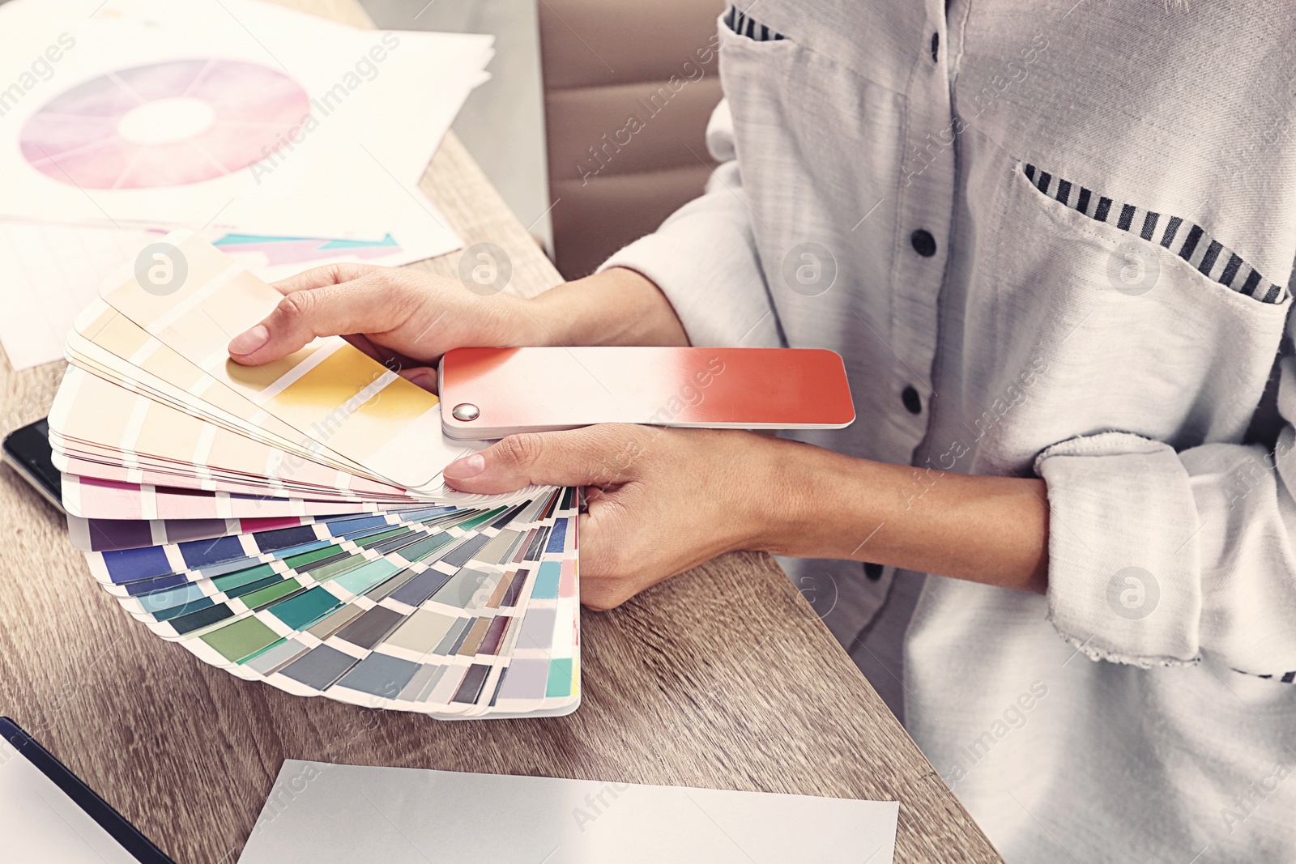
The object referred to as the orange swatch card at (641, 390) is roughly 6.9 in long.
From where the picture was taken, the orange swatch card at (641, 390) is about 19.6 in away.
